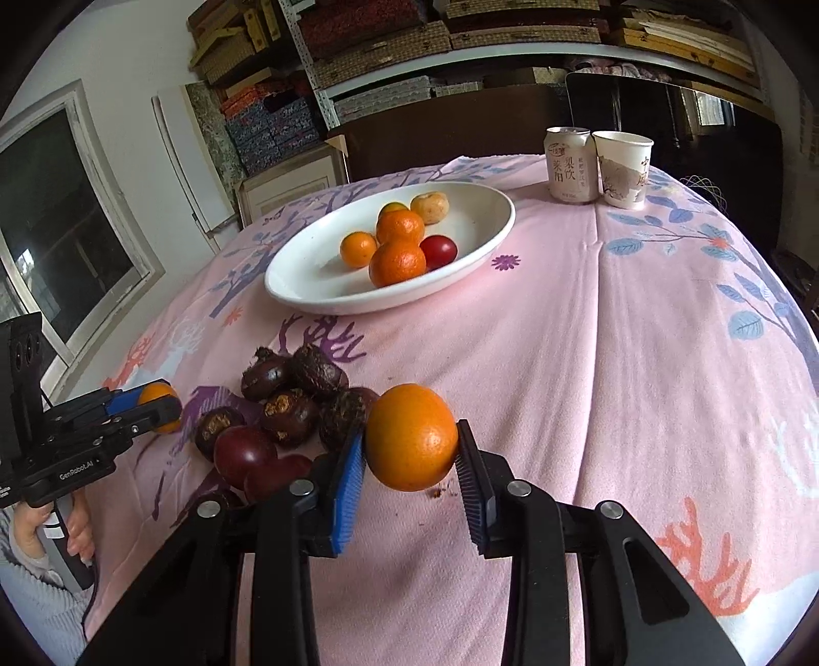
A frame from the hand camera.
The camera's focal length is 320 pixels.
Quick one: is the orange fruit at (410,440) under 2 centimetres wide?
No.
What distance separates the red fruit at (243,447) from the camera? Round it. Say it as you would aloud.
Fifteen centimetres.
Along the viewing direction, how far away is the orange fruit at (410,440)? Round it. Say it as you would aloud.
Ten centimetres.
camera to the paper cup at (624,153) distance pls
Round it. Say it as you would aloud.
Twenty-three centimetres.
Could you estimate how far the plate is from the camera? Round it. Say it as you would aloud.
Thirty-two centimetres.
